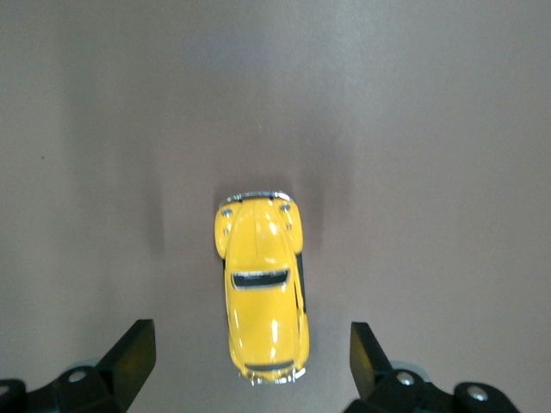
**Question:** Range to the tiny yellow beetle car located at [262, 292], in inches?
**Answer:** 6.4 in

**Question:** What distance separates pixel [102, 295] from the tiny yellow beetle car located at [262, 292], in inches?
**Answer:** 4.0 in

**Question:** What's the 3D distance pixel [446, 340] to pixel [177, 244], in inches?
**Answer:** 6.9 in

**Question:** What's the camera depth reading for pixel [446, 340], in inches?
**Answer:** 8.1 in

